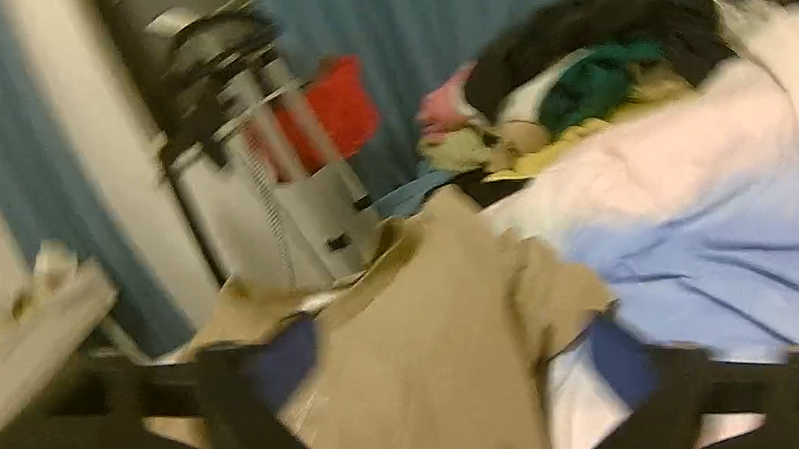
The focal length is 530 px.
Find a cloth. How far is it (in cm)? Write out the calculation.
Pixel: (592, 86)
Edges: (578, 60), (618, 106)
Size in pixels = √((618 - 578)² + (106 - 60)²) = 61 px
Real size ≈ 11.9 cm
Depth = focal length × real size / size in pixels = 530 × 11.9 / 61 = 103.4 cm
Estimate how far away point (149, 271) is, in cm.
167.6
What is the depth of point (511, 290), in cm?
34.6
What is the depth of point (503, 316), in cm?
32.1
